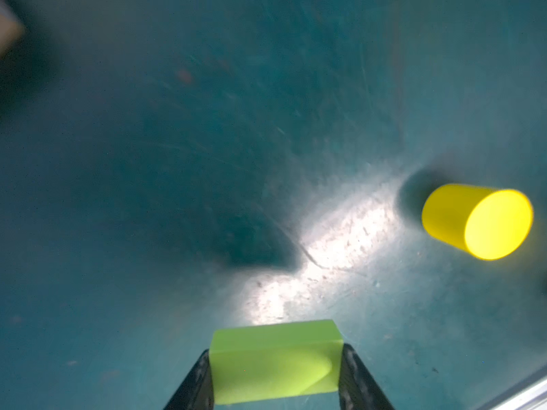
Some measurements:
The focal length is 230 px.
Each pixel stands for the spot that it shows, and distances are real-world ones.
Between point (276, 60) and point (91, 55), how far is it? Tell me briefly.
That's roughly 8.7cm.
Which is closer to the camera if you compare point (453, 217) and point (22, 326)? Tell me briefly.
Point (453, 217).
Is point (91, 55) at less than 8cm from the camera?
No
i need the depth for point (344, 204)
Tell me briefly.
The camera is 13.0cm from point (344, 204).
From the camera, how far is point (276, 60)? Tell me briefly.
Estimated at 11.6cm.
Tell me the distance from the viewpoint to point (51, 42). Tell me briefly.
11.2cm from the camera.
